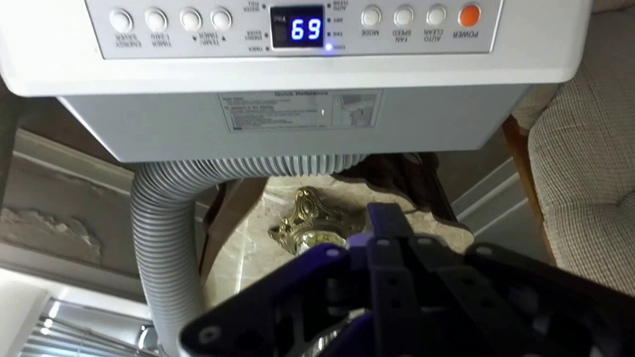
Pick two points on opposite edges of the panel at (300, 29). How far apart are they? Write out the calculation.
Physical size ≈ 30.9 cm
Edge pixels: (94, 29), (496, 29)
Apparent size = 496 - 94 = 402 px
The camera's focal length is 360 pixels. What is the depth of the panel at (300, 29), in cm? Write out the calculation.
Depth = focal length * physical size / apparent size = 360 * 30.9 / 402 = 27.7 cm
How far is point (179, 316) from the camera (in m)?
0.895
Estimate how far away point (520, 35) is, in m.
0.294
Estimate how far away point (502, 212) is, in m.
1.478
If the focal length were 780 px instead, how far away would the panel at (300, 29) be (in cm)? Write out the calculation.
Depth = focal length * physical size / apparent size = 780 * 30.9 / 402 = 60.0 cm
